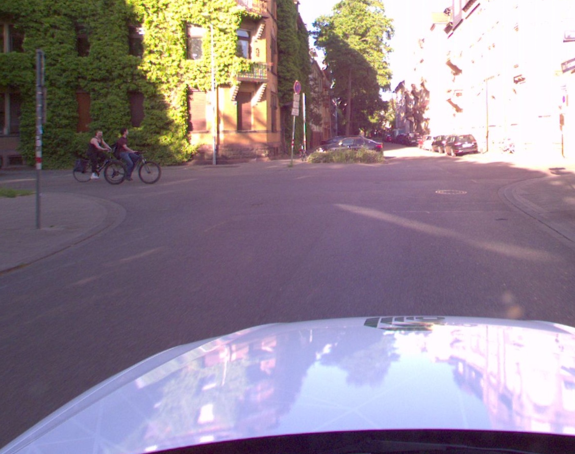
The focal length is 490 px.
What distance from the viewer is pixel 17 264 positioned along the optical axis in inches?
278

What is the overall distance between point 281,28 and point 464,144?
14.0 metres

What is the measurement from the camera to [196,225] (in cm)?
896

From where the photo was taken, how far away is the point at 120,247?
763 cm

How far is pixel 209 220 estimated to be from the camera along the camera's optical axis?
9.39 meters

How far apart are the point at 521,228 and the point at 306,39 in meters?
41.7

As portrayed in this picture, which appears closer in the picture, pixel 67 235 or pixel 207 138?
pixel 67 235

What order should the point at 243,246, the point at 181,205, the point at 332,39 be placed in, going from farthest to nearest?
the point at 332,39, the point at 181,205, the point at 243,246

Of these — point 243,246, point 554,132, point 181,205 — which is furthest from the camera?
point 554,132

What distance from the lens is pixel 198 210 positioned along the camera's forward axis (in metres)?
10.7

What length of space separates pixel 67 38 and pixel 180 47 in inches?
213

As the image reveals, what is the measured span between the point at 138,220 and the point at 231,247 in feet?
12.5

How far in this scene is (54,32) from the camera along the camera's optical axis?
25821 mm

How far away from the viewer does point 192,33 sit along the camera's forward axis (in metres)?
25.9

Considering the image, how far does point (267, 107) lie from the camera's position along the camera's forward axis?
90.7 feet

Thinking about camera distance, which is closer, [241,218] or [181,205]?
[241,218]

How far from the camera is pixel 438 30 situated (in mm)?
54678

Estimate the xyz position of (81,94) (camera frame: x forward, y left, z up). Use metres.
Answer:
(26.99, 10.06, 6.78)

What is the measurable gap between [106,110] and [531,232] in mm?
23508

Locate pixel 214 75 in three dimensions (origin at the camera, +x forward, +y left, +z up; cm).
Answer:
(2556, 363, 762)

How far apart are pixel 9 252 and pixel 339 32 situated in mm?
42696

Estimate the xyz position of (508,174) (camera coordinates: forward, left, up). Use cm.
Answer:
(1536, -733, 159)

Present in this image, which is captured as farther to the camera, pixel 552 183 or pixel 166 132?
pixel 166 132
